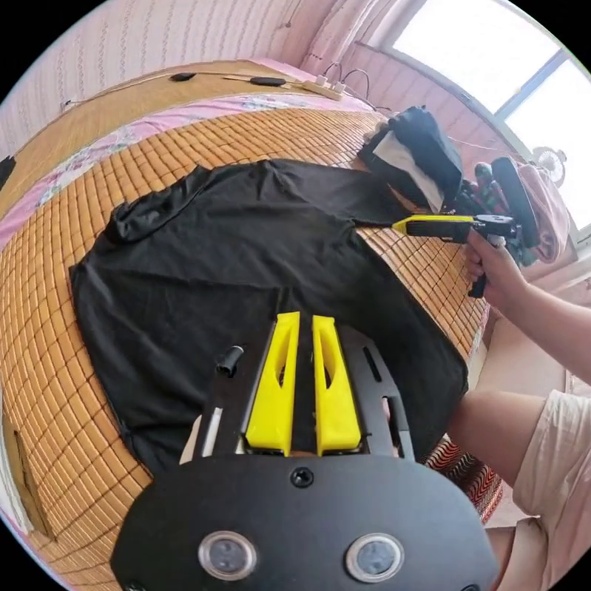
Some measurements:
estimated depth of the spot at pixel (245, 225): 31.2 centimeters.
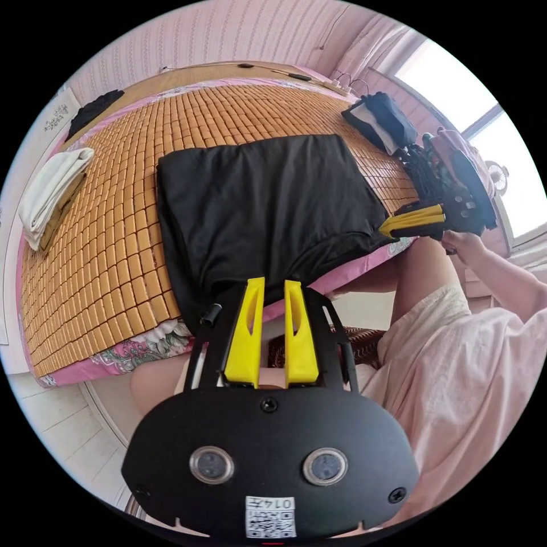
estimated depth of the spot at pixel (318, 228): 27.3 centimeters.
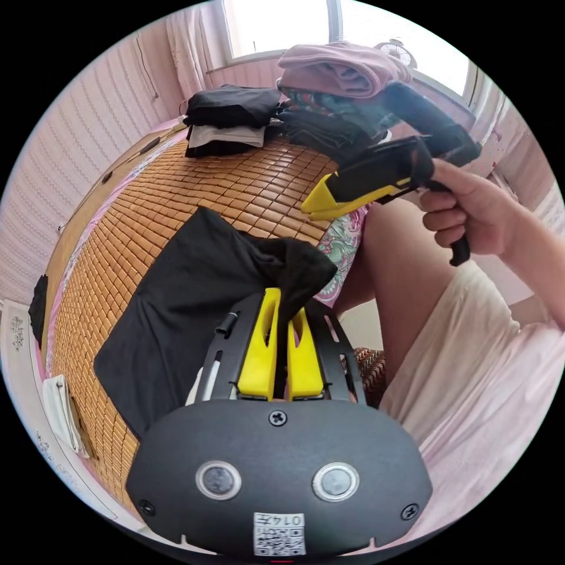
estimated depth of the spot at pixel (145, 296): 24.4 centimeters.
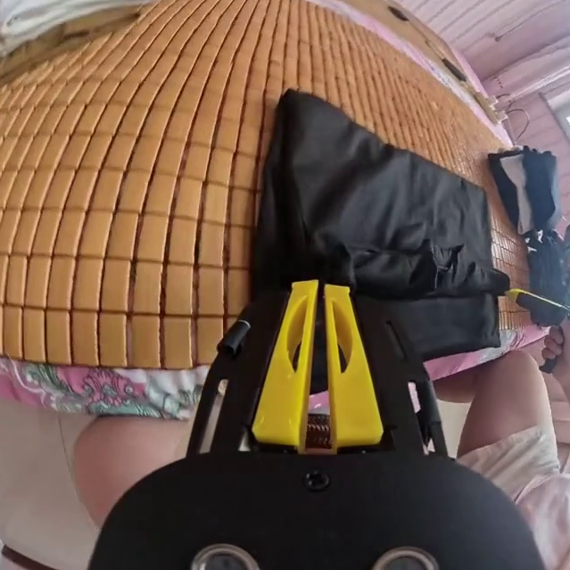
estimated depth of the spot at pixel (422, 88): 48.9 centimeters.
